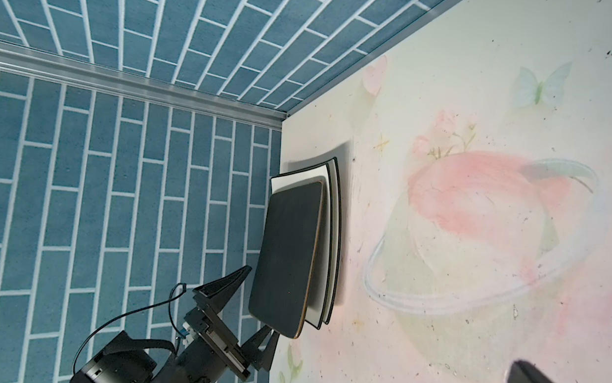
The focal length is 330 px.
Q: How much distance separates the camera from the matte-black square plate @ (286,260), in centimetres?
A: Around 52.5 centimetres.
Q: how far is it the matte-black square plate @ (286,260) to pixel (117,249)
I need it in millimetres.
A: Around 319 millimetres.
